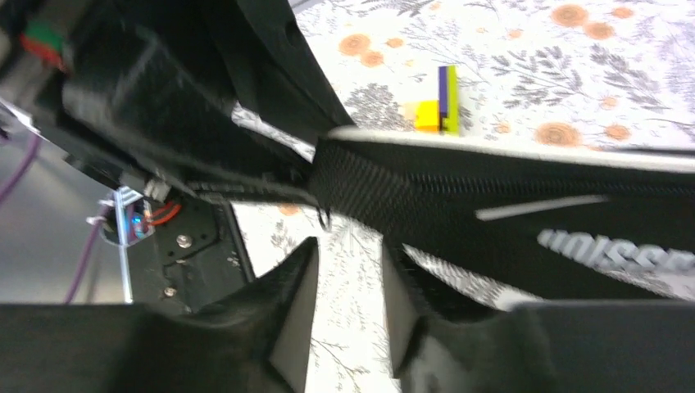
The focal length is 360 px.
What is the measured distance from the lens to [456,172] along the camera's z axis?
0.104 metres

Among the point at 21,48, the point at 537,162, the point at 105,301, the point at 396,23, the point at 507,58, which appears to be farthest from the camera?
the point at 396,23

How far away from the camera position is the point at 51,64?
2.95 inches

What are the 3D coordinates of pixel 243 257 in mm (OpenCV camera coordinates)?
(-112, 59, 369)

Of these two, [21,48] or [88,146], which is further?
[88,146]

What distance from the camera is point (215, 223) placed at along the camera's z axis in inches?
15.34

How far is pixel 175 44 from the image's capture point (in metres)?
0.103

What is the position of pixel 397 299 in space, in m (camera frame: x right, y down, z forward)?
(0.011, 0.023, 0.082)

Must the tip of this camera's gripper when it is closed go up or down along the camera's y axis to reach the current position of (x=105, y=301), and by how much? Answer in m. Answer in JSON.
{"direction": "down", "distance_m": 0.091}

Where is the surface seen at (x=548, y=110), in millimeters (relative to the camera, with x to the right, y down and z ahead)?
(209, -96, 372)

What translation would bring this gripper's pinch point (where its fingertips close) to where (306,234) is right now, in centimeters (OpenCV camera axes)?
(-4.5, 1.7, 21.7)

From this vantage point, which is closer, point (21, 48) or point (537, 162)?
point (21, 48)

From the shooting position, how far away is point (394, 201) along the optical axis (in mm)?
110

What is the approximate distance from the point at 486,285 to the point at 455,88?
20.3cm

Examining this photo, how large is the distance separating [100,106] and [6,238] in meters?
0.552

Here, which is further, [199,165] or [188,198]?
[188,198]

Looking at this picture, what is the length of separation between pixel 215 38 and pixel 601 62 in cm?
42.8

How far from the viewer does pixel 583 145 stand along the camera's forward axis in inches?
13.66

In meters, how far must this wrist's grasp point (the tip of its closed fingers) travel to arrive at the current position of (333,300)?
0.197

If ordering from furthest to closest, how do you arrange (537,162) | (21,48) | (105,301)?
1. (105,301)
2. (537,162)
3. (21,48)

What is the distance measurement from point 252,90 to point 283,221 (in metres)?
0.249

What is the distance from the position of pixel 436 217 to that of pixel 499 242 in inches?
0.87

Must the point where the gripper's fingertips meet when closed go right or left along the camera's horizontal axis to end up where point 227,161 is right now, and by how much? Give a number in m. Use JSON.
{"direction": "left", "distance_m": 0.037}

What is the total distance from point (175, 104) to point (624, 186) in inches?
4.83

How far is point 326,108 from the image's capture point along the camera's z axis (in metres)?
0.136

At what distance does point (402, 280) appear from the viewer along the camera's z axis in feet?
0.311

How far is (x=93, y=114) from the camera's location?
0.073 metres
